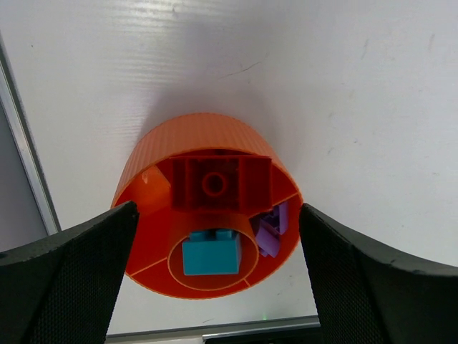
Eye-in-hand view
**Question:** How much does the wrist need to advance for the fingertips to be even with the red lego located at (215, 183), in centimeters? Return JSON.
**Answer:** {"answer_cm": 1.4}

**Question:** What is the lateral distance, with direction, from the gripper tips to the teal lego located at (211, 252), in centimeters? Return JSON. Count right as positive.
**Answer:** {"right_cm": -0.3}

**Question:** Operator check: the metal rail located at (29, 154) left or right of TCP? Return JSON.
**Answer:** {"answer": "left"}

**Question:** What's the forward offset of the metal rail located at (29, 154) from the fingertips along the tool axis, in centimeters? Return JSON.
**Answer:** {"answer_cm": 9.8}

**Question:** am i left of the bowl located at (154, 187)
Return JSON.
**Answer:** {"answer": false}

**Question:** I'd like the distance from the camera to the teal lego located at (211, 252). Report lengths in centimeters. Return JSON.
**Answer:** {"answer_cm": 16.0}

